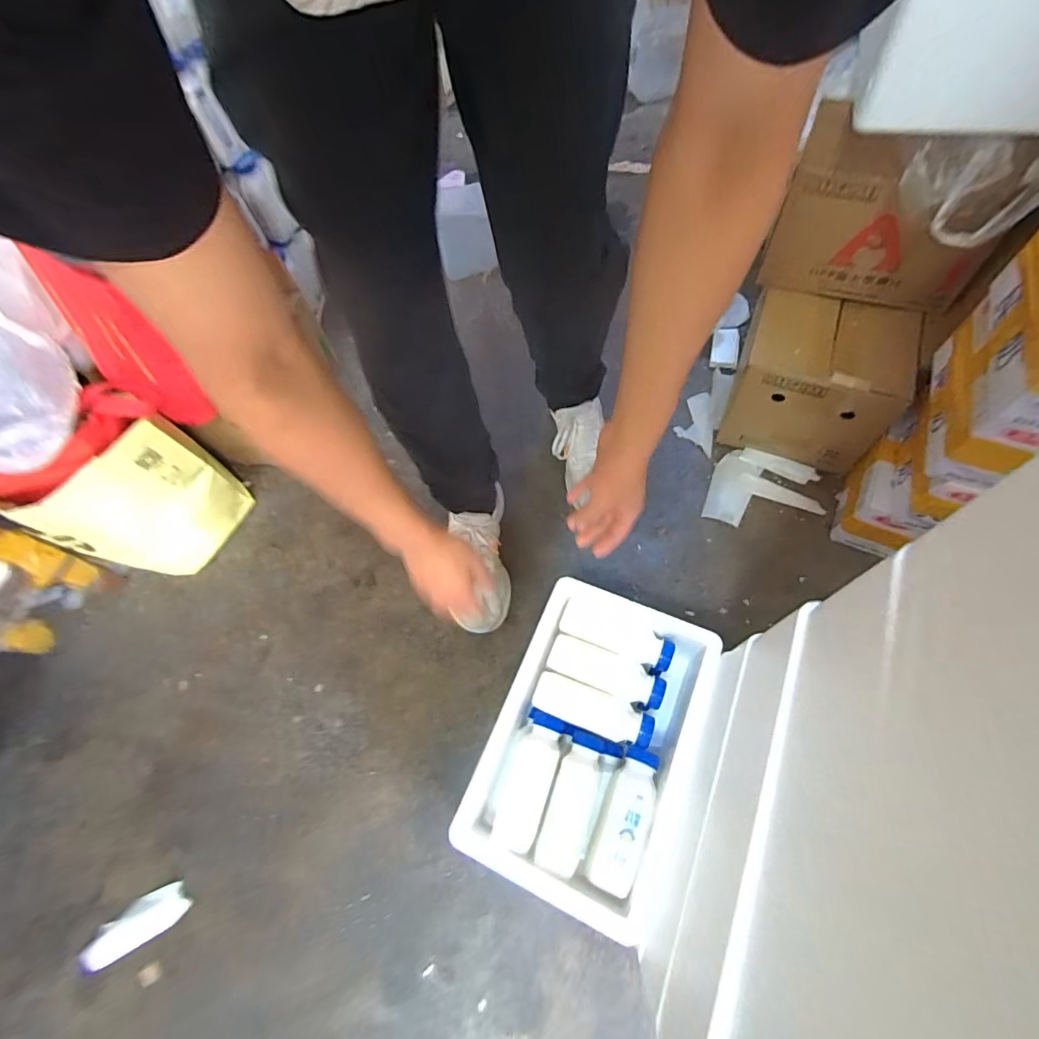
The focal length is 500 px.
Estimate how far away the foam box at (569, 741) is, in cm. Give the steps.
Edge pixels: (654, 608), (540, 900)
Physical size: about 40.0 cm
Apparent size = sqrt((654 - 540)^2 + (900 - 608)^2) = 313 px
Distance from the camera = focal length * physical size / apparent size = 500 * 40.0 / 313 = 63.9 cm
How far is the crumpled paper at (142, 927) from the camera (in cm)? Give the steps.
Edge pixels: (78, 960), (186, 894)
Physical size: about 16.7 cm
Apparent size = sqrt((186 - 78)^2 + (960 - 894)^2) = 127 px
Distance from the camera = focal length * physical size / apparent size = 500 * 16.7 / 127 = 65.7 cm
